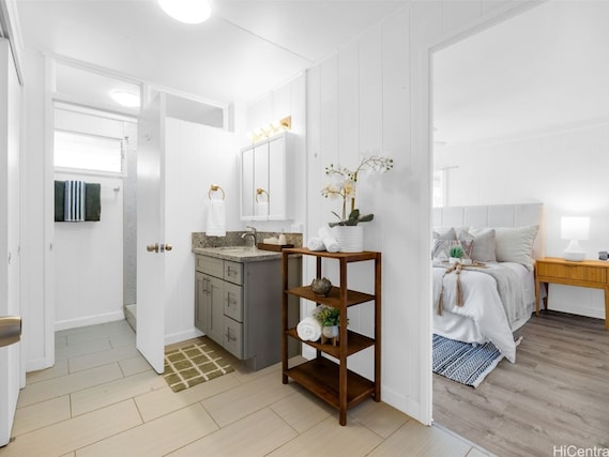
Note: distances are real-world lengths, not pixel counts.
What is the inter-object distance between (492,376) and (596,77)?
2728mm

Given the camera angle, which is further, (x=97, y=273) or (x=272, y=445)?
(x=97, y=273)

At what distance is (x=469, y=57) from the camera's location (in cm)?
251

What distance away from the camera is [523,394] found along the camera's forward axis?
2129 millimetres

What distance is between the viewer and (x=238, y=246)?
3.35 m

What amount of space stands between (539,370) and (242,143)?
333 centimetres

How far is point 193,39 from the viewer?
7.34 ft

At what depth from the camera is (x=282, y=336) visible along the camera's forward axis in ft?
7.71

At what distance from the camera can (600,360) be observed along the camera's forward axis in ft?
8.73

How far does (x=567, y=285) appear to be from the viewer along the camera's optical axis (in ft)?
12.7

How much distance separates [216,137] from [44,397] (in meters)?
2.47

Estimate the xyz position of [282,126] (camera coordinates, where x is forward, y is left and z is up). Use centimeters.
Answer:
(281, 20, 91)

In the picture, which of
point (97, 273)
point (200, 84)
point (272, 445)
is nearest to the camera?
point (272, 445)

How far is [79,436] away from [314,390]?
1.30 meters

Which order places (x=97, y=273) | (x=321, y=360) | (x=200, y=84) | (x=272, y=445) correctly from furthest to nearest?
(x=97, y=273) → (x=200, y=84) → (x=321, y=360) → (x=272, y=445)

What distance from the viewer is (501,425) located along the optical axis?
181 cm

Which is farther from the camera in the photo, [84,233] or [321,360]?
[84,233]

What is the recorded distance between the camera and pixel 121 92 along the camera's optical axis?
9.29ft

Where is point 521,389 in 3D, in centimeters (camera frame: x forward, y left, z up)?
(220, -149, -110)

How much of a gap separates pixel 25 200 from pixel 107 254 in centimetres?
132

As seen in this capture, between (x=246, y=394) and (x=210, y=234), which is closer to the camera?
(x=246, y=394)

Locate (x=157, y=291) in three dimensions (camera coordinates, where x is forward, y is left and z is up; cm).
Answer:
(228, 107, -46)

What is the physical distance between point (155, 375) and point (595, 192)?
508 cm
